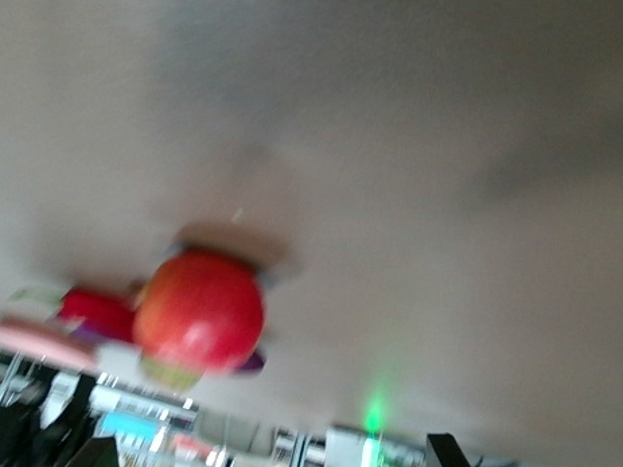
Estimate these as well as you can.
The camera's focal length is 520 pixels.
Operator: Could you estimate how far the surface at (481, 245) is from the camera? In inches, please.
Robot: 9.4 in.
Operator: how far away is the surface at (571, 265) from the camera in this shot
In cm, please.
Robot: 23.4 cm.
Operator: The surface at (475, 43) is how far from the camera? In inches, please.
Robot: 5.6 in.
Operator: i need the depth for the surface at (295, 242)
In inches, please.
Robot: 11.5 in.
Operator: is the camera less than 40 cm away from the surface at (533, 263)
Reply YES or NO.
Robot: YES.
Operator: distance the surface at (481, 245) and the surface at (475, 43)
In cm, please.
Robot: 11.8 cm.
